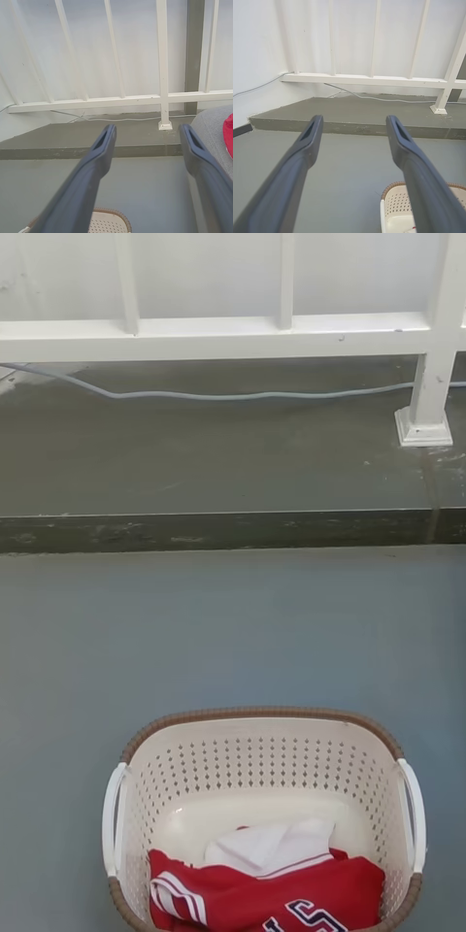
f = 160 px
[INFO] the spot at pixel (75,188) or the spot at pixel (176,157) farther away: The spot at pixel (176,157).
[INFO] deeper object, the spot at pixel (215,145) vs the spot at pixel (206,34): The spot at pixel (206,34).
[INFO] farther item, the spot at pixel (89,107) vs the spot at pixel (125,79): The spot at pixel (125,79).
